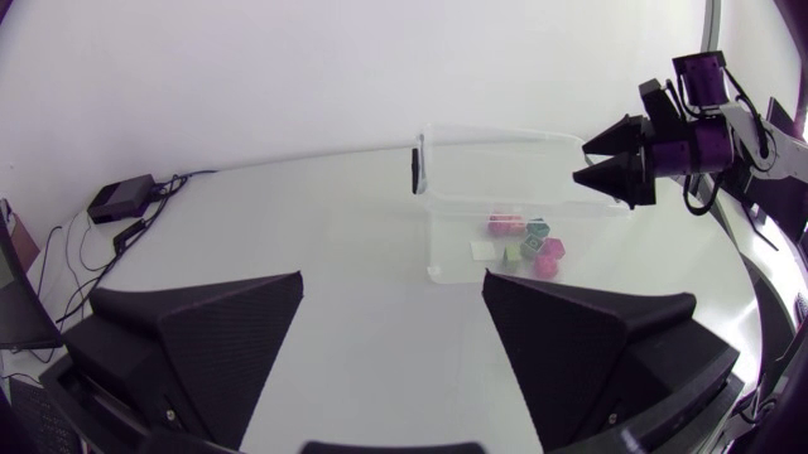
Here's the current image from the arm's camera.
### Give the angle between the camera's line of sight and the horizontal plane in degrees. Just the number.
45

